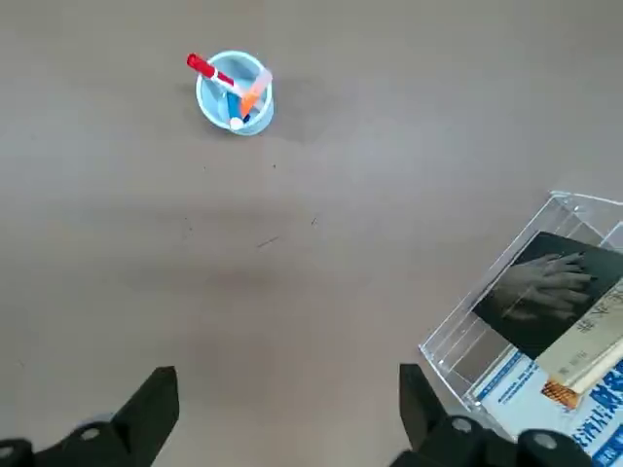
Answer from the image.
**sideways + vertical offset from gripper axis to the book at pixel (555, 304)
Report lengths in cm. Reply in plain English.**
The alignment correction needed for the book at pixel (555, 304) in the gripper frame is 30.9 centimeters right and 6.7 centimeters down.

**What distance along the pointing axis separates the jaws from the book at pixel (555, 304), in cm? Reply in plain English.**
Counting only the direction the gripper points, the book at pixel (555, 304) is ahead of the jaw tips by 30.5 centimeters.

